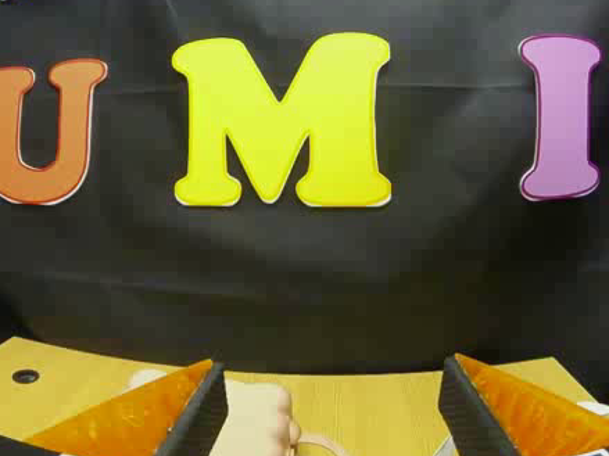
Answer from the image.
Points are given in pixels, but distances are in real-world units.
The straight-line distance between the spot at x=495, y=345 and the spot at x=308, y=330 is 32.3 cm.
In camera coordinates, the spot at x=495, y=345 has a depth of 68.8 cm.
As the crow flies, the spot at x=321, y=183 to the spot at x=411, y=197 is 13.6 cm.
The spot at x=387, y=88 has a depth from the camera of 60.7 cm.
